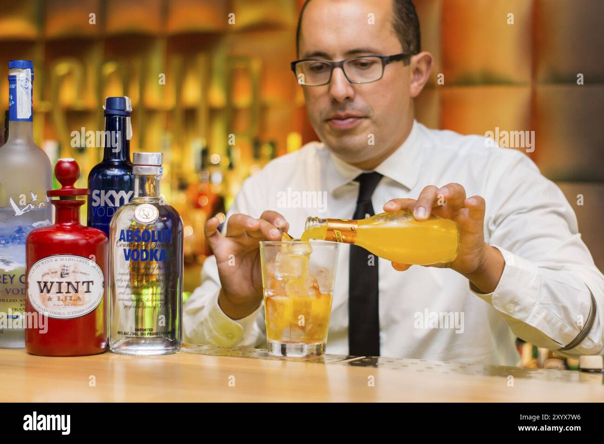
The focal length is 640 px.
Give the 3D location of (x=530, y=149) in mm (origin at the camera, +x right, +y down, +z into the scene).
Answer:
(969, -306, 2689)

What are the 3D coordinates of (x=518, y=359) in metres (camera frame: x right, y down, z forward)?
(0.64, 0.41, 1.89)

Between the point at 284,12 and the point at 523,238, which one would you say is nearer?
the point at 523,238

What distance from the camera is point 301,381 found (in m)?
0.79

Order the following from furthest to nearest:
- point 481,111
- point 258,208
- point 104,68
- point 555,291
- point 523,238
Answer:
point 104,68 → point 481,111 → point 258,208 → point 523,238 → point 555,291

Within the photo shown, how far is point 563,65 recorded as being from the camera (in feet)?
8.75

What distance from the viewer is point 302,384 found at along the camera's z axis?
0.77 meters

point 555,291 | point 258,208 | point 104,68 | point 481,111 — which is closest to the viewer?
point 555,291

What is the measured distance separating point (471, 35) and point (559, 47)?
14.3 inches

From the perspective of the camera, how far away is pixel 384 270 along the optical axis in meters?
1.77

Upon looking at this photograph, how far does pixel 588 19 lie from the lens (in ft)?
8.53

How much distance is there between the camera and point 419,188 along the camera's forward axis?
1848mm

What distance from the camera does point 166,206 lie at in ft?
3.30

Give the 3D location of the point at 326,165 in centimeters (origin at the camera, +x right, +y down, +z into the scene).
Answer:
(8, -18, 200)

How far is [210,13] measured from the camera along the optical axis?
10.2 ft

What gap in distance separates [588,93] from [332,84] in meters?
1.46

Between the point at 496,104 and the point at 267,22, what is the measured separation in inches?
44.7

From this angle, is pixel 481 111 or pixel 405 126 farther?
pixel 481 111

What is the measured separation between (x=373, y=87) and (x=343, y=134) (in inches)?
6.1

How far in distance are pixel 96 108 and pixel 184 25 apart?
2.10 feet

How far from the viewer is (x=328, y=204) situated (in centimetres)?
191

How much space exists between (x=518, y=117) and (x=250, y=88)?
1.23 meters

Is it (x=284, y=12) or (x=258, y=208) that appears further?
(x=284, y=12)
